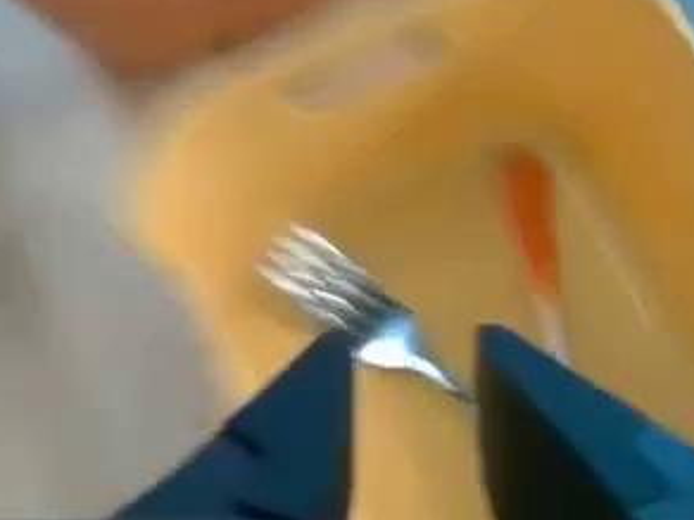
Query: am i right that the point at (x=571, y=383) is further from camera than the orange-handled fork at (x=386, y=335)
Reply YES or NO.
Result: NO
